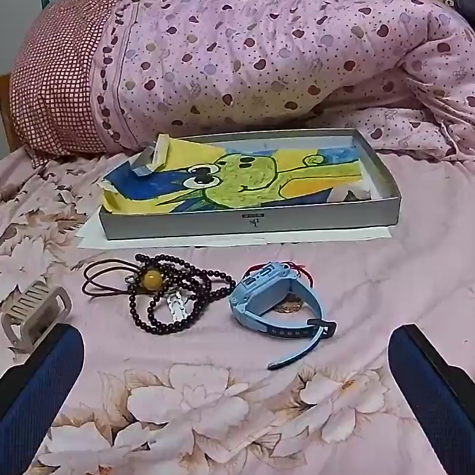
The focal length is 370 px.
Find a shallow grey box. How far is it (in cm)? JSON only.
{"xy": [382, 210], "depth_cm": 37.3}
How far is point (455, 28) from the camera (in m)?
0.417
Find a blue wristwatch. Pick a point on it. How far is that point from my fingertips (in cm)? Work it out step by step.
Where the fingertips would meet: at (239, 323), depth ≈ 12.9 cm
Blue wristwatch: at (267, 285), depth ≈ 27.2 cm
Forward = object depth - fingertip depth = 27.2 - 12.9 = 14.3 cm
Right of the fingertips ≈ 2.2 cm
Down from the fingertips ≈ 1.0 cm
Total distance = sqrt(forward^2 + right^2 + down^2) = sqrt(14.3^2 + 2.2^2 + 1.0^2) = 14.5 cm
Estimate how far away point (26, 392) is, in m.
0.071
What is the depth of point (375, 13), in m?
0.451
